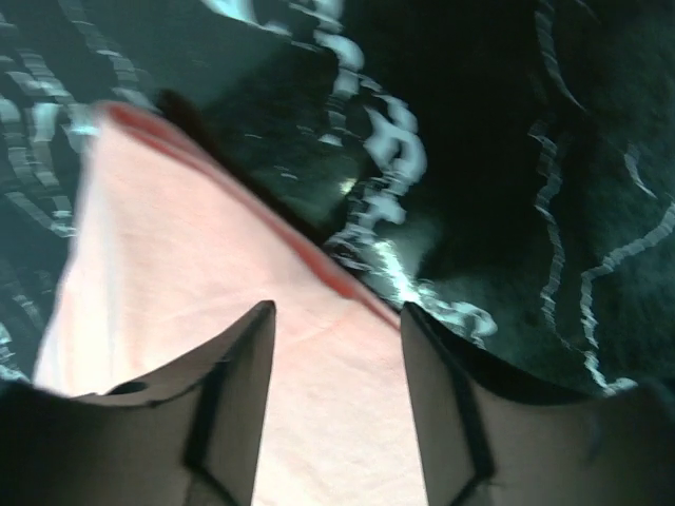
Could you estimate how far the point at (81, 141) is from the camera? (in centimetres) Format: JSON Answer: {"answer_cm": 17.9}
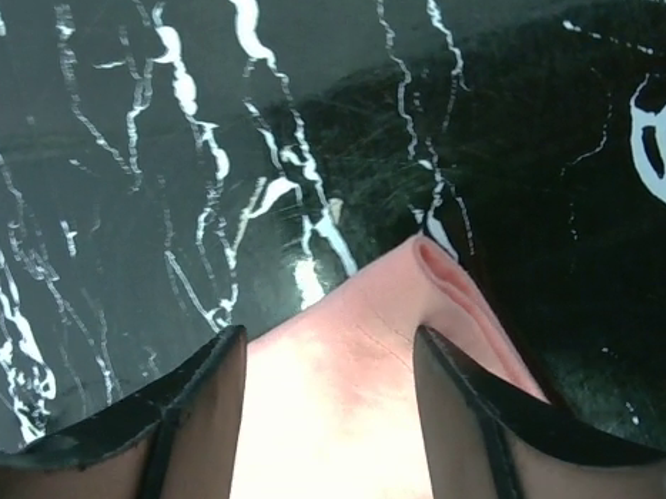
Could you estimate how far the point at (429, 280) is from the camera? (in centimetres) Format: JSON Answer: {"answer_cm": 14.2}
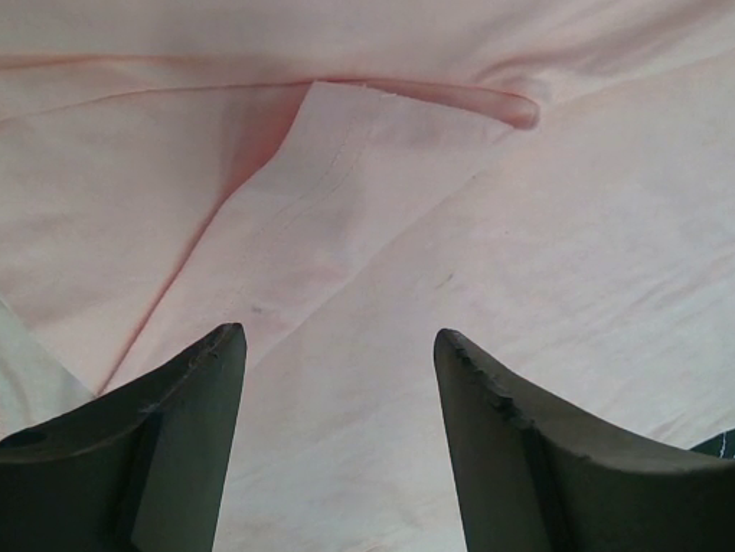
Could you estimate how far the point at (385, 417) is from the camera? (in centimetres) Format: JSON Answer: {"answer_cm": 26.8}
